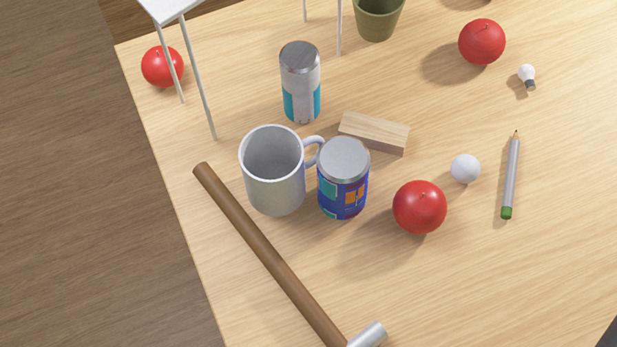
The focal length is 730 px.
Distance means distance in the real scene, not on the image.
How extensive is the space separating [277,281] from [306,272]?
4.4 cm

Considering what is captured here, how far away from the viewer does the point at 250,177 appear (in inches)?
35.17

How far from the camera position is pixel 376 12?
3.686 ft

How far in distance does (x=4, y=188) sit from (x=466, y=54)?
143.6 cm

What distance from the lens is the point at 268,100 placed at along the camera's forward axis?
1.065 m

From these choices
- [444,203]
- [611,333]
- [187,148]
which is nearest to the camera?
[611,333]

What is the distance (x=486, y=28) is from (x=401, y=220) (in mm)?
315

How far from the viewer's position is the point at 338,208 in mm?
939

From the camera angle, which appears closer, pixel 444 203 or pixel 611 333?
pixel 611 333

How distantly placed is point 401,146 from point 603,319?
33.6 centimetres

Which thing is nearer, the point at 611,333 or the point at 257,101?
the point at 611,333

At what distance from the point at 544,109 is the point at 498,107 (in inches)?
2.54

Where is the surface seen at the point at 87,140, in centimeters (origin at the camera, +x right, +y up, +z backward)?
(-62.3, 9.2, -205.6)

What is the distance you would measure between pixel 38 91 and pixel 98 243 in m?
0.530

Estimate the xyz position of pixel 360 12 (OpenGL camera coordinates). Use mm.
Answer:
(74, 230, -1040)

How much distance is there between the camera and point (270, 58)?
1098 millimetres

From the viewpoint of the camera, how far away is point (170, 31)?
112.4 cm

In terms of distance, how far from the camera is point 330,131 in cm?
103.9

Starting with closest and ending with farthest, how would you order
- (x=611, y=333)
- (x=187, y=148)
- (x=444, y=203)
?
1. (x=611, y=333)
2. (x=444, y=203)
3. (x=187, y=148)

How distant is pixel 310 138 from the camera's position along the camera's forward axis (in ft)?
3.044

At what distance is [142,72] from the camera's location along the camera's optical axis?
3.433ft

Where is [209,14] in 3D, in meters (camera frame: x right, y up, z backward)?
(-0.154, 0.249, -1.137)
